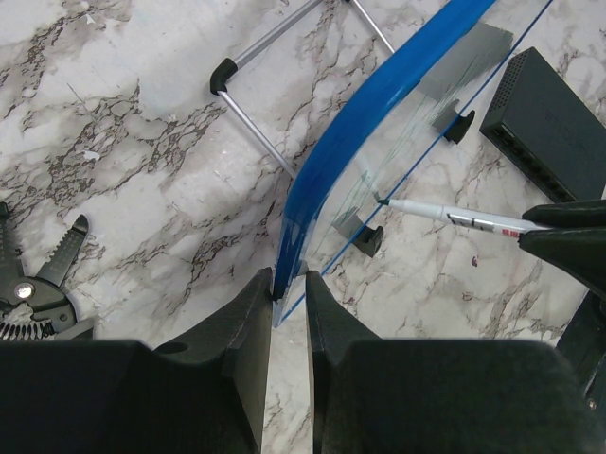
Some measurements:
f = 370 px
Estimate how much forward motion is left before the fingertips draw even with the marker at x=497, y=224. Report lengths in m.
0.045 m.
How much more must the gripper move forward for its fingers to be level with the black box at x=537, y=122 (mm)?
225 mm.
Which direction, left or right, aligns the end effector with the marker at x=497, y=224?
Right.
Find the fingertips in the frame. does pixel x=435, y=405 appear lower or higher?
Lower.
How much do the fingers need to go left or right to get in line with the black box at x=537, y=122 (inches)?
Right 9.0 in.
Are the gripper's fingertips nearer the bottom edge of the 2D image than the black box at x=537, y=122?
Yes.
